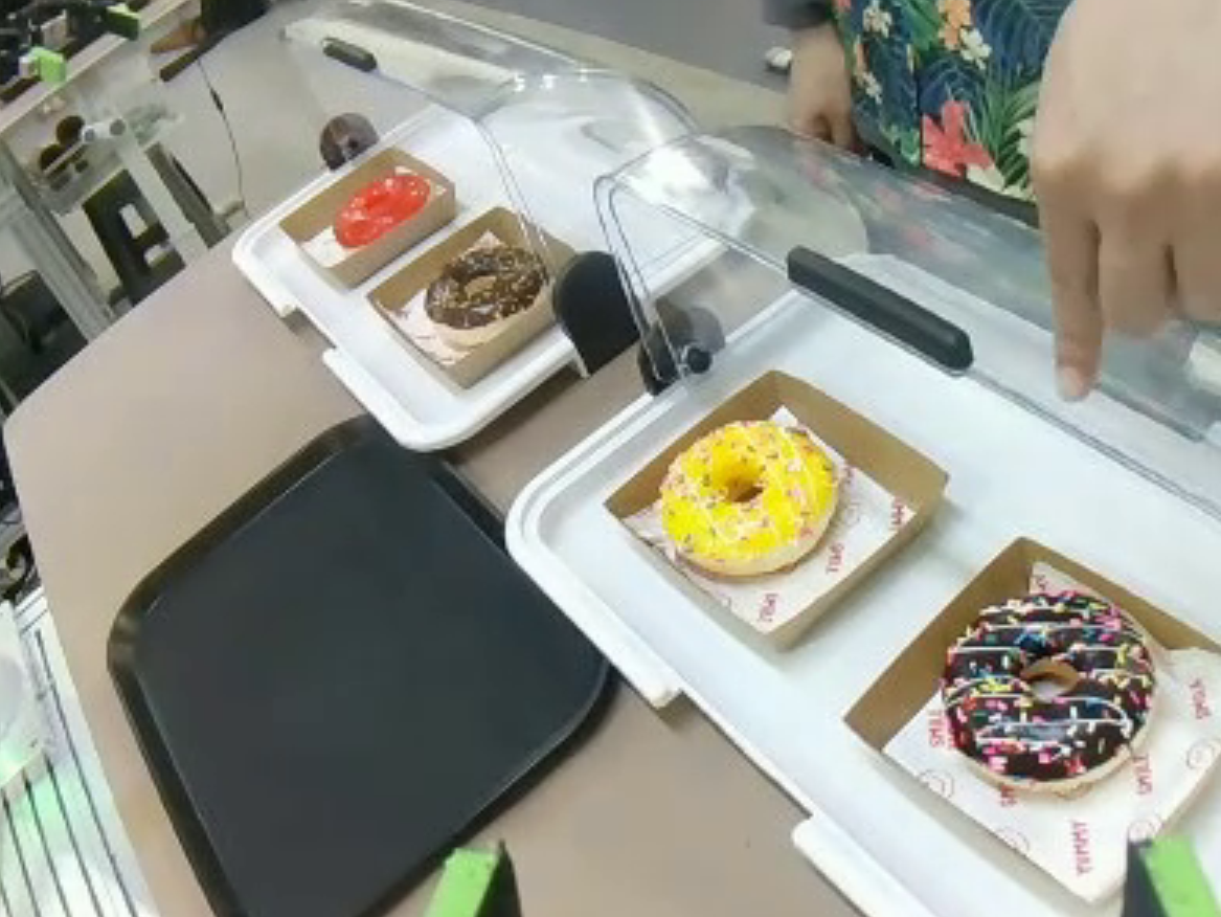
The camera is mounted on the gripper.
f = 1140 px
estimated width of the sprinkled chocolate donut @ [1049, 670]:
9 cm
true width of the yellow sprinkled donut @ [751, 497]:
9 cm
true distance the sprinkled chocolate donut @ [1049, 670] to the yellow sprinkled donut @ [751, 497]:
18 cm
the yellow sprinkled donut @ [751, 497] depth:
58 cm
